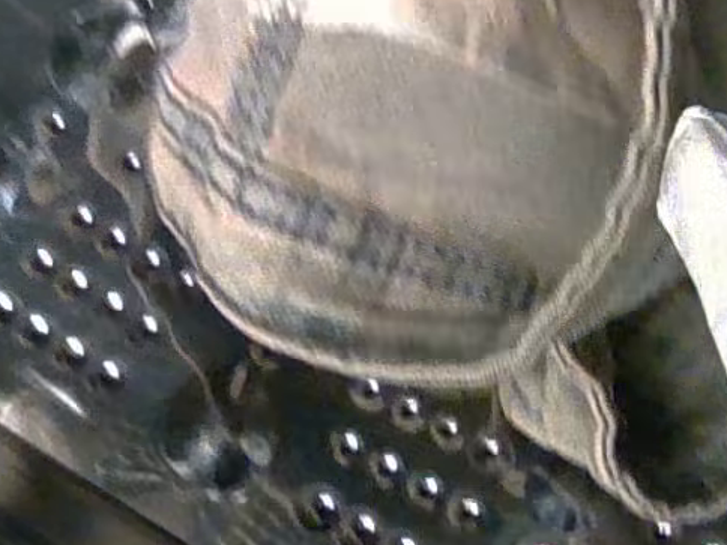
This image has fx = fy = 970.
Between point column 636, row 346 and the denim jeans at column 463, row 134, which is nearer the lens? the denim jeans at column 463, row 134
Between point column 313, row 122 and point column 15, row 149, which is nearer the lens? point column 313, row 122
Work out how far point column 95, row 33 is from the camera's viewpoint. 25.5 cm
How distant is the denim jeans at column 463, row 134 from point column 313, row 122? 2.4 cm
